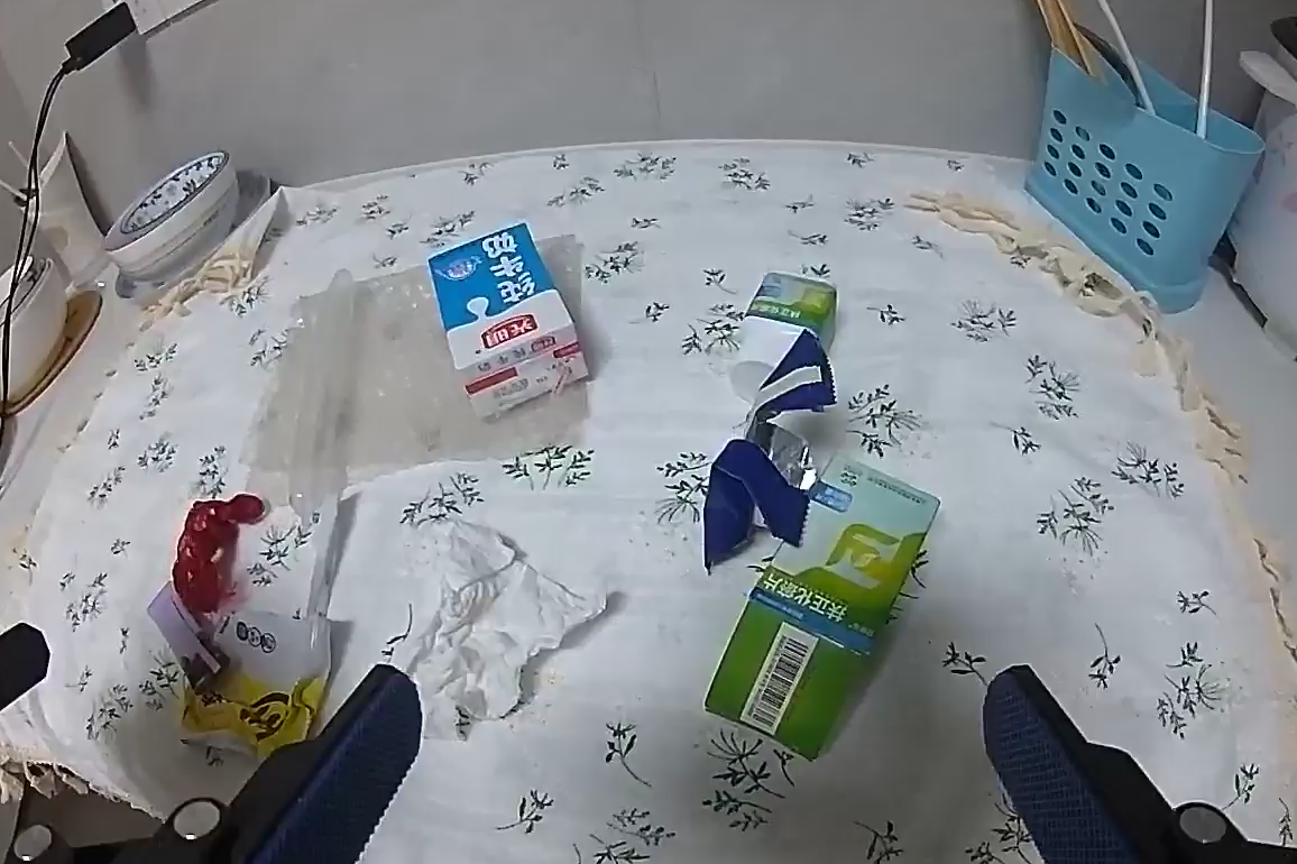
A crop window starts centred on the image; to move it farther from the blue basket at pixel (1149, 190), should it slide right or left?
=> Left
To centre the blue basket at pixel (1149, 190) in a zoomed-in view, which direction should the image itself be dragged, left or right?
=> Left
